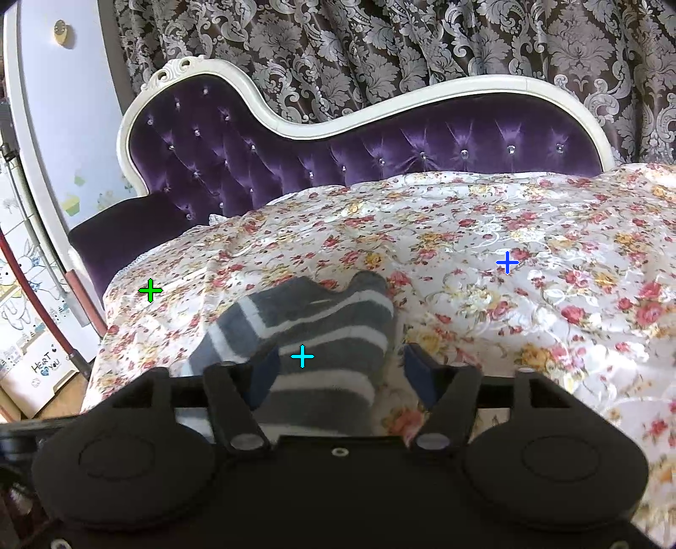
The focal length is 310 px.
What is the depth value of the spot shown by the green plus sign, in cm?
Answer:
50.3
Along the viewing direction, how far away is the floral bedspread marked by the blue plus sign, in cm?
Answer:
28.8
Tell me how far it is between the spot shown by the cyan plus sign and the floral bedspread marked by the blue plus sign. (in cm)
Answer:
22.2
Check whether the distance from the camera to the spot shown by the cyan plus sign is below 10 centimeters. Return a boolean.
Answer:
False
